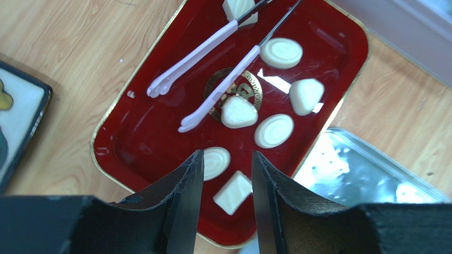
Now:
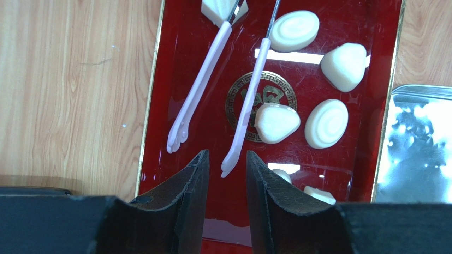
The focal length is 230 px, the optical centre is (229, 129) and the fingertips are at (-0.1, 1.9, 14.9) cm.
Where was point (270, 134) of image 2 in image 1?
[229, 117]
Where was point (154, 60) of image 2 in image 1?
[170, 22]
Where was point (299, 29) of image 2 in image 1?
[284, 52]
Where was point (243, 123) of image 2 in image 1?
[213, 98]
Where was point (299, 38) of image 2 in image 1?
[282, 59]
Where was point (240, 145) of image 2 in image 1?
[204, 114]
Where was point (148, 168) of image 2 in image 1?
[124, 102]
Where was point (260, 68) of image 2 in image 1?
[243, 65]
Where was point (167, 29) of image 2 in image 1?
[190, 4]
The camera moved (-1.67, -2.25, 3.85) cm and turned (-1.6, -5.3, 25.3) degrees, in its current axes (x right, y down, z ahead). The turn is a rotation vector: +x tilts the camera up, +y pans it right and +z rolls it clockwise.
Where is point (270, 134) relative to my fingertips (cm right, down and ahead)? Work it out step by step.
Same point in image 1: (229, 117)
Lens distortion: small
Without the rotation = (229, 117) rotated by (1.6, 5.3, -25.3) degrees = (243, 107)
Disparity in x = 243 − 270 = -27 px
Pixels from centre = 243 − 229 = 14 px
Depth = (focal length × move right − pixels from centre × move ahead) ÷ disparity = (230 × (-1.67) − 14 × 3.85) ÷ (-27) = (-384.1 − 53.9) ÷ (-27) = -438 ÷ (-27) = 16.2 cm
Right of the camera = (x − centre x) × depth ÷ focal length = (270 − 229) × 16.2 ÷ 230 = 2.9 cm
Down from the camera = (y − centre y) × depth ÷ focal length = (134 − 129) × 16.2 ÷ 230 = 0.4 cm
From the fingertips = (right, down, depth) − fingertips = (2.9, 0.4, 16.2) − (-0.1, 1.9, 14.9) = (3.0, -1.5, 1.3) cm
Between the fingers? no
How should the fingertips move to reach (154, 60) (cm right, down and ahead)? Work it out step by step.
Same point in image 1: (170, 22)
Lens distortion: small
Without the rotation = (170, 22) rotated by (1.6, 5.3, -25.3) degrees = (151, 48)
Disparity in y = 48 − 60 = -12 px
Pixels from centre = 48 − 129 = -81 px
Depth = (focal length × move down − pixels from centre × move ahead) ÷ disparity = (230 × (-2.25) − (-81) × 3.85) ÷ (-12) = (-517.5 − (-311.85)) ÷ (-12) = -205.65 ÷ (-12) = 17.1 cm
Right of the camera = (x − centre x) × depth ÷ focal length = (154 − 229) × 17.1 ÷ 230 = -5.6 cm
Down from the camera = (y − centre y) × depth ÷ focal length = (60 − 129) × 17.1 ÷ 230 = -5.1 cm
From the fingertips = (right, down, depth) − fingertips = (-5.6, -5.1, 17.1) − (-0.1, 1.9, 14.9) = (-5.5, -7.0, 2.2) cm
Between the fingers? no
